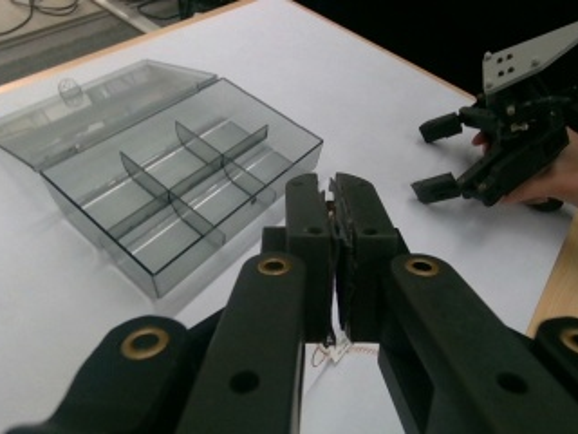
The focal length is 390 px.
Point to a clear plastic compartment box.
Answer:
(181, 214)

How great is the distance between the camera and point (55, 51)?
4.959ft

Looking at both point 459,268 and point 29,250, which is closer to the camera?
point 29,250

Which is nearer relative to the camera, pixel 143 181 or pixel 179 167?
pixel 143 181

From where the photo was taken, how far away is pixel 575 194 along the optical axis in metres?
0.321

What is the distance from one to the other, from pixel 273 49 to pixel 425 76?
204 millimetres

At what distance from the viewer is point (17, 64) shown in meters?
1.434

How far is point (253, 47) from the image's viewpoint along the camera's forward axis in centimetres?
50.7

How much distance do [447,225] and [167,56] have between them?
1.215ft

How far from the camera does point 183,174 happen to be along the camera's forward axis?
1.159 feet

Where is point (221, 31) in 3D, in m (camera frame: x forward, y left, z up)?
(0.524, 0.090, 0.247)

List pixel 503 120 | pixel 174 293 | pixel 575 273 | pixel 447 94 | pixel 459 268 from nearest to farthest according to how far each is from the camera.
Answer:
pixel 174 293 < pixel 503 120 < pixel 459 268 < pixel 575 273 < pixel 447 94

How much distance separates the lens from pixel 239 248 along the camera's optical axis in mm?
318

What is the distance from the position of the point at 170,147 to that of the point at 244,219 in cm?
11.8

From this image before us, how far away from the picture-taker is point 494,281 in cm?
33.1

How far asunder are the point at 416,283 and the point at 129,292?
9.99 inches

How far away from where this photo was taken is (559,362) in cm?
5.6

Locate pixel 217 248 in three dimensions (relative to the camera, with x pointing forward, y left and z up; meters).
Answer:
(0.300, 0.054, -0.024)
